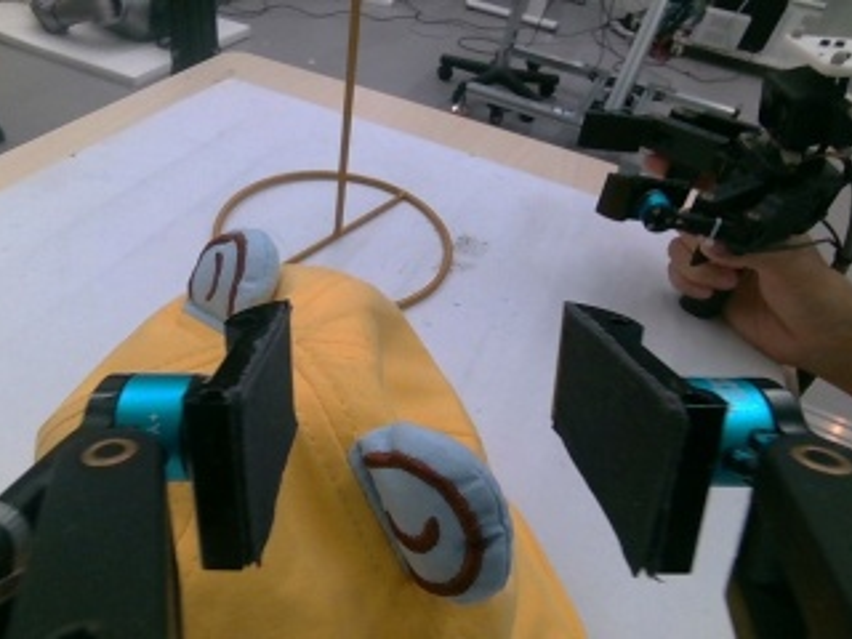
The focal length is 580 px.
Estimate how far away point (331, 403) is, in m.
0.140
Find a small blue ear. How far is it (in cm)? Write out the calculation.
Position in the image: (435, 496)
Opposite edges: (396, 425), (489, 598)
Size in the image = sqrt((489 - 396)^2 + (598 - 425)^2) = 196 px
Actual size ≈ 4.4 cm
Distance = focal length * actual size / size in the image = 580 * 4.4 / 196 = 13.0 cm
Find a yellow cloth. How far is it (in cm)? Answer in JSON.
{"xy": [334, 589], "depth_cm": 13.8}
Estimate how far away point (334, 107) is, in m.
0.582
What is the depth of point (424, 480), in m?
0.124
